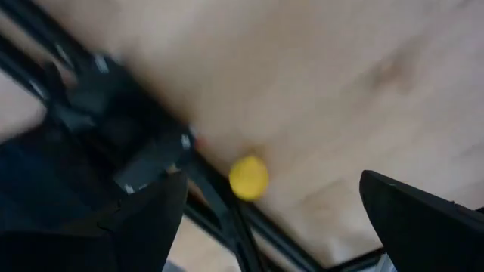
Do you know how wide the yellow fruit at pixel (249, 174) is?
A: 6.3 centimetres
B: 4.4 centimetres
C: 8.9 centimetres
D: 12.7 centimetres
B
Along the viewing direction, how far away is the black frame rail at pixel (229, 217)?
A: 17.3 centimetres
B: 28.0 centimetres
B
